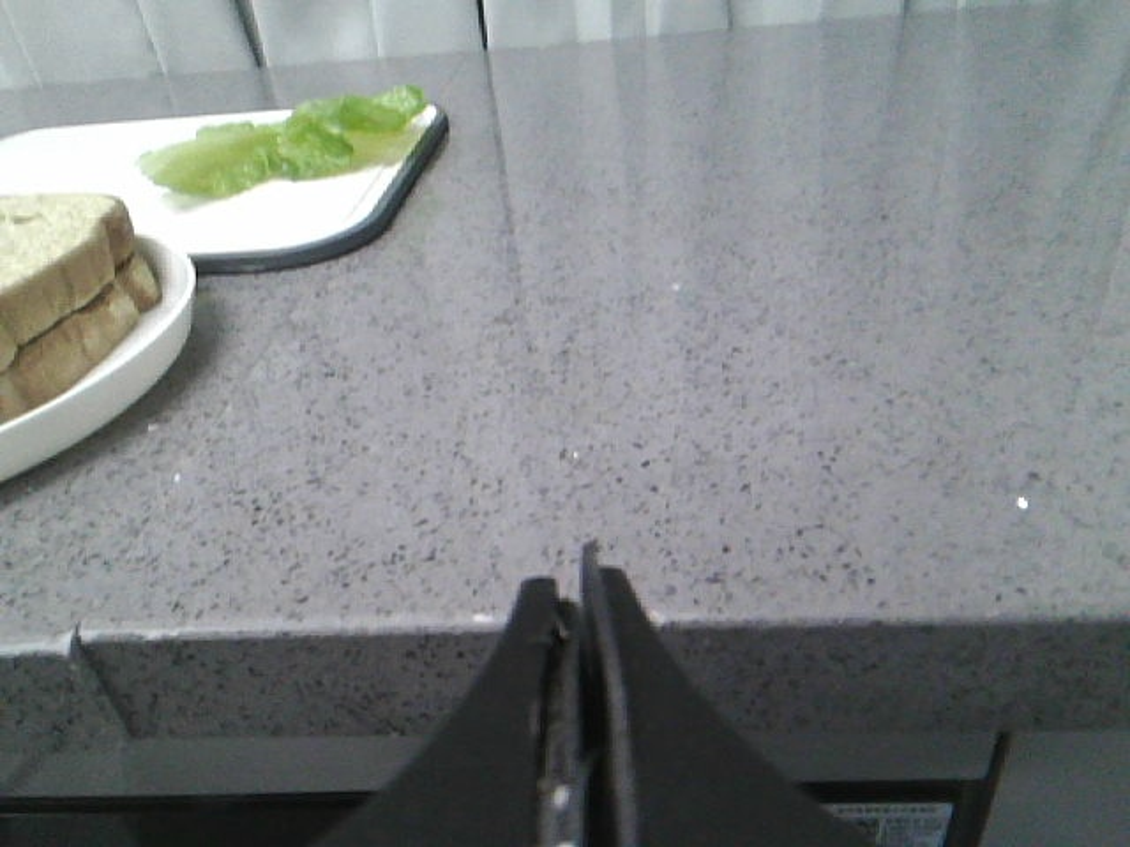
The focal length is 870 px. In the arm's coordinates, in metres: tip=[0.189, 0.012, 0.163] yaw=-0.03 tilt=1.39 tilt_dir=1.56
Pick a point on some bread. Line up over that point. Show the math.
Bread: pixel (76, 286)
Where the gripper would land: below the picture
Offset right in the picture: about -0.168 m
Offset up in the picture: about 0.190 m
Picture right, in the arm's axes = (cos(yaw), sin(yaw)) = (cos(-0.03), sin(-0.03)) = (1.000, -0.030)
Picture up, in the arm's axes = (-sin(yaw), cos(yaw)) = (0.030, 1.000)
Move = offset right * picture right + offset up * picture up = -0.168 * (1.000, -0.030) + 0.190 * (0.030, 1.000) = (-0.162, 0.195) m
Target = tip + move = (0.189, 0.012) + (-0.162, 0.195) = (0.027, 0.207) m
Distance to move = sqrt((-0.162)^2 + 0.195^2) = 0.254 m
Lined up before the move (within 0.02 m)? 0.254 >= 0.02, so no
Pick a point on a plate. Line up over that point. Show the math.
Plate: pixel (57, 424)
Where the gripper would land: below the picture
Offset right in the picture: about -0.150 m
Offset up in the picture: about 0.127 m
Picture right, in the arm's axes = (cos(yaw), sin(yaw)) = (cos(-0.03), sin(-0.03)) = (1.000, -0.030)
Picture up, in the arm's axes = (-sin(yaw), cos(yaw)) = (0.030, 1.000)
Move = offset right * picture right + offset up * picture up = -0.150 * (1.000, -0.030) + 0.127 * (0.030, 1.000) = (-0.146, 0.132) m
Target = tip + move = (0.189, 0.012) + (-0.146, 0.132) = (0.043, 0.144) m
Distance to move = sqrt((-0.146)^2 + 0.132^2) = 0.197 m
Lined up before the move (within 0.02 m)? 0.197 >= 0.02, so no
